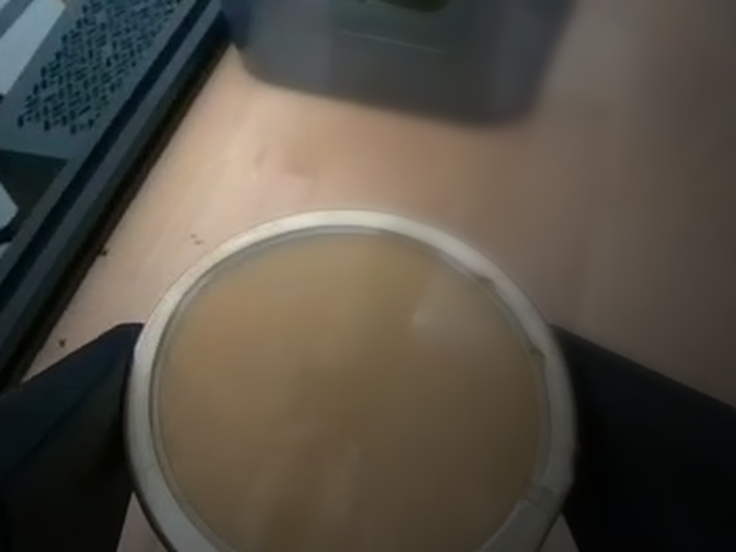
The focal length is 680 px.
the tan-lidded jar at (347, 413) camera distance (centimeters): 9
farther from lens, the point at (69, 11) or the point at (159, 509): point at (69, 11)
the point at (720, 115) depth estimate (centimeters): 26
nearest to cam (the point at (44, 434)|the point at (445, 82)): point at (44, 434)
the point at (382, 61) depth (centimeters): 24
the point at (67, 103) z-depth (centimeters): 65
